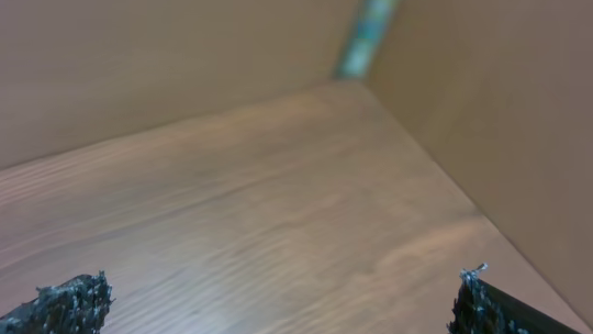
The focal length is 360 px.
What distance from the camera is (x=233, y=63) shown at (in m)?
0.599

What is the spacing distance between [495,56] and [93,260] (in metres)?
0.635

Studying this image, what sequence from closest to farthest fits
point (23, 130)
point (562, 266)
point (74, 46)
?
point (74, 46) < point (23, 130) < point (562, 266)

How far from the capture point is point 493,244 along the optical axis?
1.954 ft

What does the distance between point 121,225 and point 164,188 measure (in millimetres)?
81

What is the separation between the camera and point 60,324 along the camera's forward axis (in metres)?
0.074

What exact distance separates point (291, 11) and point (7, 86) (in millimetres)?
418

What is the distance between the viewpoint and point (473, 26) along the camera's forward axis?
1.790ft

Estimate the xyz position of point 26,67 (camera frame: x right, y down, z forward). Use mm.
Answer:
(-332, -122, 422)

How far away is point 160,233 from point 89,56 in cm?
25.6

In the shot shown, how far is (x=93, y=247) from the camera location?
466mm

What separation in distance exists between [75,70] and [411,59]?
55.1cm

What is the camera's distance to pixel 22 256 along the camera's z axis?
442mm

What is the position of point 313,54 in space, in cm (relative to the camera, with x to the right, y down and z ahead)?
(3.3, -22.0, 69.5)

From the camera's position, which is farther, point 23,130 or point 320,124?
point 320,124

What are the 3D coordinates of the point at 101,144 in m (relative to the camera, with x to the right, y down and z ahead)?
(-0.315, -0.036, 0.561)

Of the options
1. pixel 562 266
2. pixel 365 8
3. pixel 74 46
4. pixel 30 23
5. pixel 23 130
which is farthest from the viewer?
pixel 365 8

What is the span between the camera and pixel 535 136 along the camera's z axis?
20.69 inches

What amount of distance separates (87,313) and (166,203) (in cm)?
46.4

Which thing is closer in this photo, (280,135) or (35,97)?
(35,97)

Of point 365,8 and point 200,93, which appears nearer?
point 200,93

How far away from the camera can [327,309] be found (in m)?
0.481

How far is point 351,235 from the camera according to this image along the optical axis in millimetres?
553
